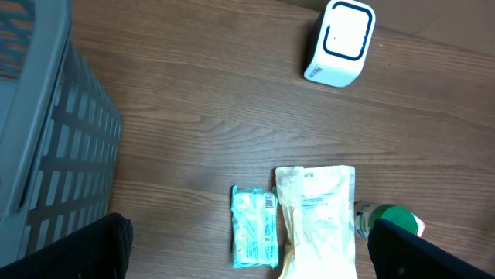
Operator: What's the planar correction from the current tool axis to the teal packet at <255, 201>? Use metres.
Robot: Right 0.011 m, then down 0.194 m
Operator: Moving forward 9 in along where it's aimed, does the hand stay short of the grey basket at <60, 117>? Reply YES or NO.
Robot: NO
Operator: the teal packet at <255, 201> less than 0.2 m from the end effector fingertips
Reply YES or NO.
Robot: NO
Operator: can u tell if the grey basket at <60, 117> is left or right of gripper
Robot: Left
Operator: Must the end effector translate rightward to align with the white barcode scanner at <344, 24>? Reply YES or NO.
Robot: YES
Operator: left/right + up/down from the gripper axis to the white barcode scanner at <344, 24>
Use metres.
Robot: Right 0.158 m, then up 0.062 m
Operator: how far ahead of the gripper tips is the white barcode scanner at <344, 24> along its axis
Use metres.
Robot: 0.385 m
